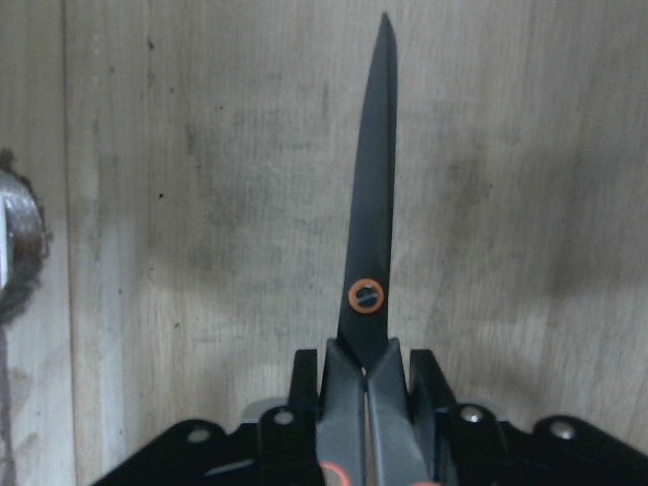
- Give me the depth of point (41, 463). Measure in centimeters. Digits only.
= 12.9
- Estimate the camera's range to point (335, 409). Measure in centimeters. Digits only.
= 14.0
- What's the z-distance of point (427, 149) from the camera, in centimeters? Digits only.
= 16.7
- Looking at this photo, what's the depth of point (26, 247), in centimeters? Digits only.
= 12.5
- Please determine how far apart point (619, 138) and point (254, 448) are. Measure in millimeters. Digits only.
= 159
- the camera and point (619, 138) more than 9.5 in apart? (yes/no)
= no
